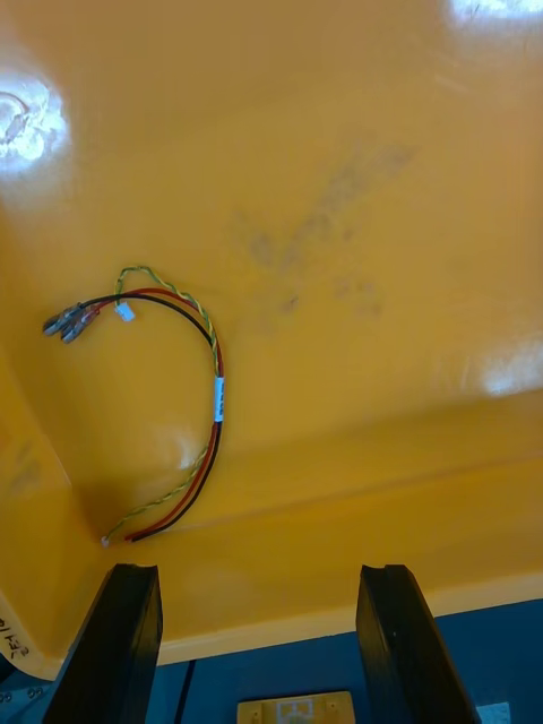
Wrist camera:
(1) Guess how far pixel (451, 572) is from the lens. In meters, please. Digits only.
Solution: 0.189
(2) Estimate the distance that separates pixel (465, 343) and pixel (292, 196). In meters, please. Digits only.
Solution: 0.105
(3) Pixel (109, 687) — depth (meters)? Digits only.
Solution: 0.071
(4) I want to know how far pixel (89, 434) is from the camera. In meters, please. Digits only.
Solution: 0.227
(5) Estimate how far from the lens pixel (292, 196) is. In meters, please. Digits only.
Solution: 0.184
